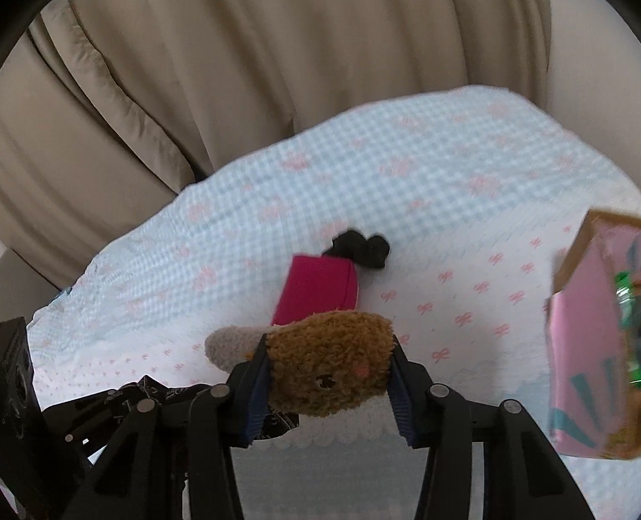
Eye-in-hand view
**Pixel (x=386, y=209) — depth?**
0.314 m

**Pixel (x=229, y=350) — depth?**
0.144 m

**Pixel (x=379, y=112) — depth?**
0.401 m

